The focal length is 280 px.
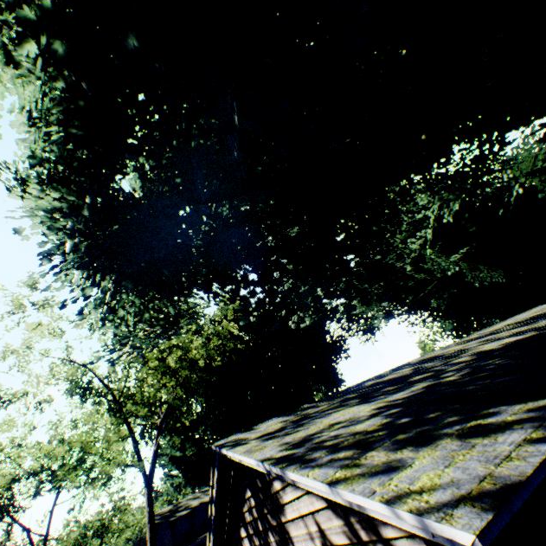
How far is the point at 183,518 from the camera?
129 feet

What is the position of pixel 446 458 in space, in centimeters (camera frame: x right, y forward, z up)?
(163, 258, -173)

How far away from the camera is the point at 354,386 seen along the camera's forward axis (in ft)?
30.3

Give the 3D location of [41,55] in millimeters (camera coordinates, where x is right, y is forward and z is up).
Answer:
(-4495, 5391, 4214)

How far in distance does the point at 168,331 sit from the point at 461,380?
9.17 meters

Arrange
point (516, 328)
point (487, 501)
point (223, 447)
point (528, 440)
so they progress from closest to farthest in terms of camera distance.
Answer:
point (487, 501) → point (528, 440) → point (223, 447) → point (516, 328)

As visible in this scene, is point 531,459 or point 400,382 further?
point 400,382

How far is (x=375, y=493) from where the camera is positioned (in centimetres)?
239

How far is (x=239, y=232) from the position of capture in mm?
10437

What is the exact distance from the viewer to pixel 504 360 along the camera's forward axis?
578cm

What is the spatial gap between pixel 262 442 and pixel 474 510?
14.8 feet

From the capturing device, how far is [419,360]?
10379 millimetres

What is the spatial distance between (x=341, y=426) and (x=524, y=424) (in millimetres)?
2786

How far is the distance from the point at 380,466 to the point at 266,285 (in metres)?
4.16

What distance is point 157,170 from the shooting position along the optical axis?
809cm

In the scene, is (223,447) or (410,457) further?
(223,447)

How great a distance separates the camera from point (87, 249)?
4499 millimetres

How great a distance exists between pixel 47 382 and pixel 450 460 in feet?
86.3

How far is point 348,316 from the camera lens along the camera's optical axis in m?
35.9

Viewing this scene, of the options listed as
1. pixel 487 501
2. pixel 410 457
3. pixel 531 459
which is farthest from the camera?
pixel 410 457

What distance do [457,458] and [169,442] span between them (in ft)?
145

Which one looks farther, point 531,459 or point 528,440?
point 528,440

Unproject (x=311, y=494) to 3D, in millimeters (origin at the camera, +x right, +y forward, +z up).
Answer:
(599, 4354, -3484)
